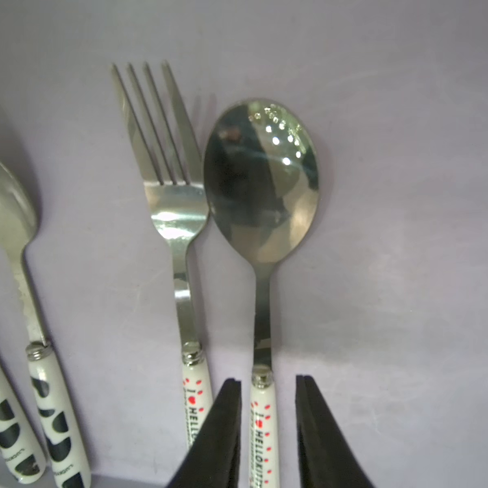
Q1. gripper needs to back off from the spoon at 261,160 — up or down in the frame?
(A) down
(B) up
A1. A

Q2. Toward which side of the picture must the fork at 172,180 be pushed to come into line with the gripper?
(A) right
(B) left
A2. A

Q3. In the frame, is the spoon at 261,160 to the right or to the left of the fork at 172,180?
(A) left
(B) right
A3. B

